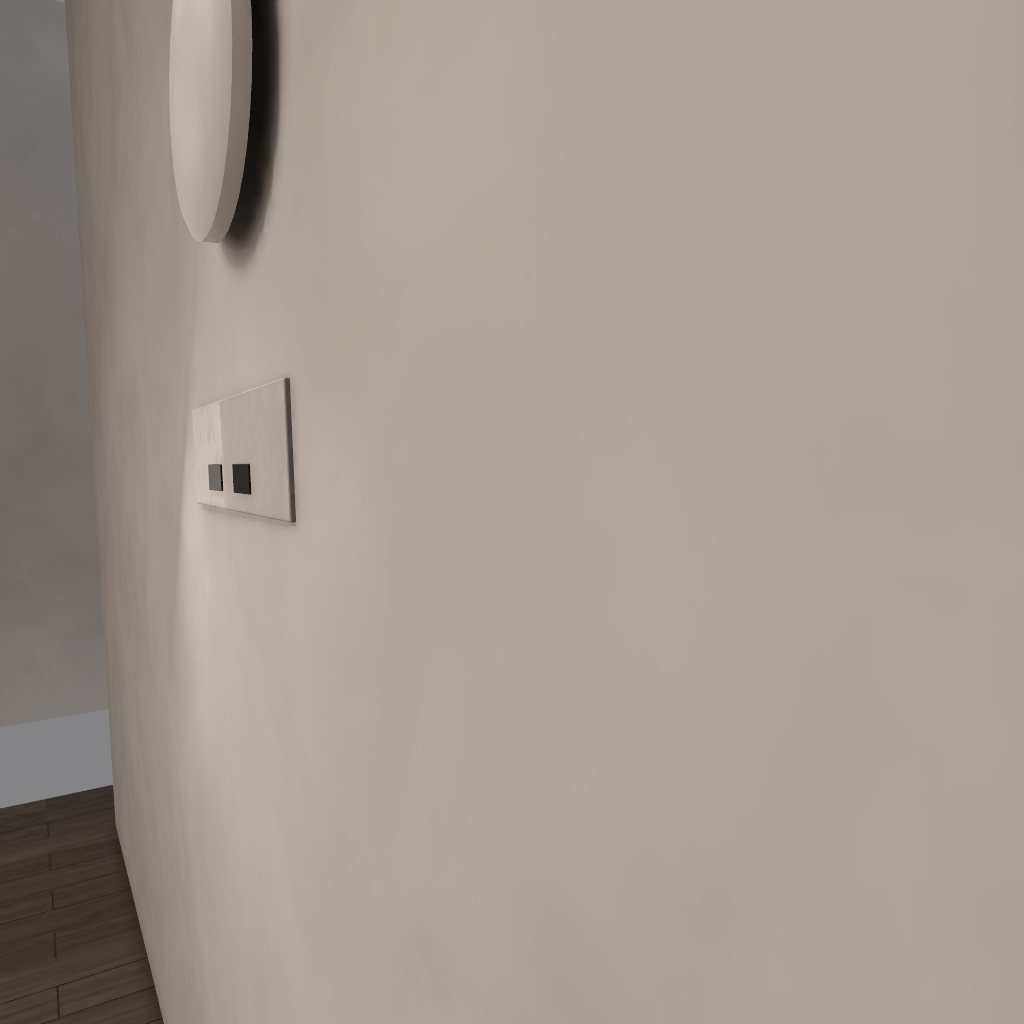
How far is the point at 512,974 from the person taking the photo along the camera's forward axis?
0.388 m

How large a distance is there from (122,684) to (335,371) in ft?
6.531

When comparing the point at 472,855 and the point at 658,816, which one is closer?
the point at 658,816

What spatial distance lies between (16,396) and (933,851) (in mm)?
4455

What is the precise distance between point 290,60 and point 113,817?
2937mm

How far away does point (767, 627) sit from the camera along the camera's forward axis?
24.0cm

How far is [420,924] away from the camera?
484 mm

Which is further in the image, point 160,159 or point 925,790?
point 160,159

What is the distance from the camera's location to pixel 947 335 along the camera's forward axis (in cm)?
18.8

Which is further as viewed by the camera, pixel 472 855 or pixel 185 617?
pixel 185 617

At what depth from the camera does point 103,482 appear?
236.5 cm

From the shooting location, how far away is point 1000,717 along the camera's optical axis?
7.20 inches

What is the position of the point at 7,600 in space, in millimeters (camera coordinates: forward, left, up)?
(3854, 2444, -429)

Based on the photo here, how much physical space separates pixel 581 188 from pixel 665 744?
0.210 metres

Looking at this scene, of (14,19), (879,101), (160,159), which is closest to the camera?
(879,101)

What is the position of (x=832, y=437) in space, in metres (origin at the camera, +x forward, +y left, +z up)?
(0.217, -0.087, 0.020)

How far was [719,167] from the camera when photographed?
9.67 inches

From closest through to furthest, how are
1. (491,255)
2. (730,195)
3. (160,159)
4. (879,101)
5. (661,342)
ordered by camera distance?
(879,101)
(730,195)
(661,342)
(491,255)
(160,159)

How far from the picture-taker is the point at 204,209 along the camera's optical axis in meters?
0.710

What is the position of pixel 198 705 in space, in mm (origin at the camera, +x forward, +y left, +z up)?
(1136, 448, -276)

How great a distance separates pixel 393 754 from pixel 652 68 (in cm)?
40.4

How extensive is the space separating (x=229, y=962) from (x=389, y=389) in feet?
3.025

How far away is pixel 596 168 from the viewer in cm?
29.7
